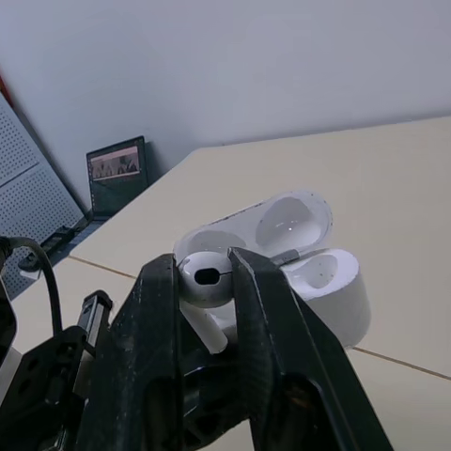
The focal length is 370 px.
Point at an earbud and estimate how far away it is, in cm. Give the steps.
Pixel: (205, 272)
Edges: (204, 251), (206, 307)
Size in the image = √((206 − 204)² + (307 − 251)²) = 56 px
Real size ≈ 1.5 cm
Depth = focal length × real size / size in the image = 370 × 1.5 / 56 = 9.9 cm
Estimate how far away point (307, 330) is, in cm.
6.6
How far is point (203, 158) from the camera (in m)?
0.840
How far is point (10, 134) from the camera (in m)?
1.126
